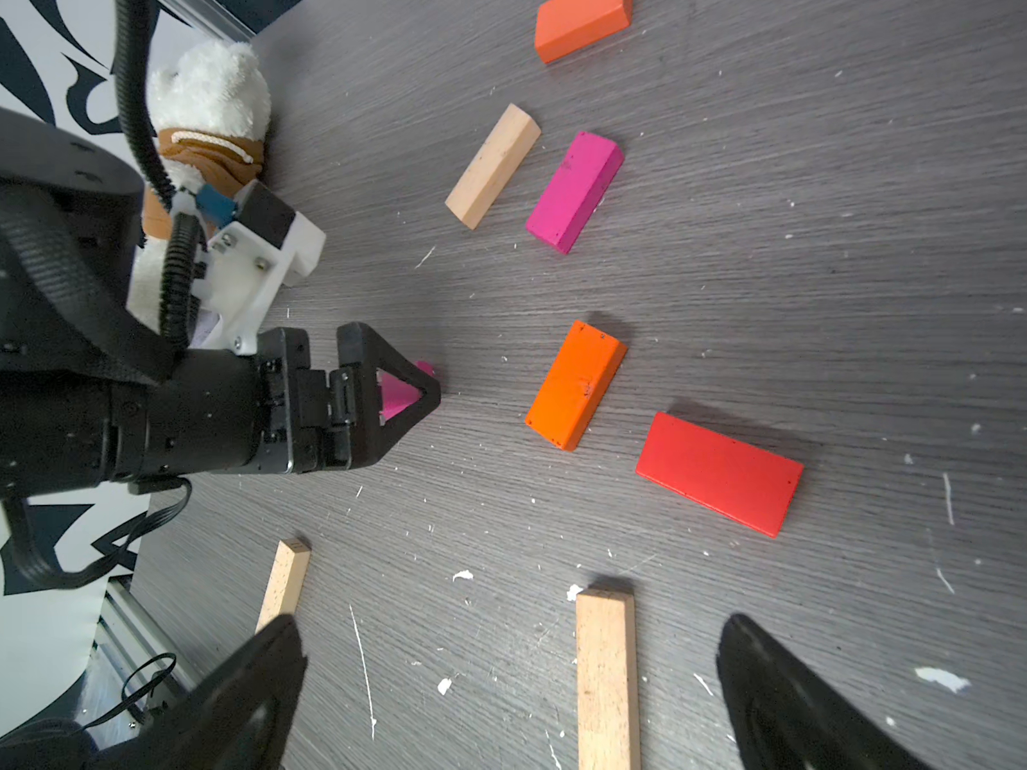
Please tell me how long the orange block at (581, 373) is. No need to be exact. 6 cm
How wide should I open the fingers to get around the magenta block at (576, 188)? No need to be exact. 3 cm
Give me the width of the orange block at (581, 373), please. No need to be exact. 3 cm
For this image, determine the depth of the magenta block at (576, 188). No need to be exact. 24 cm
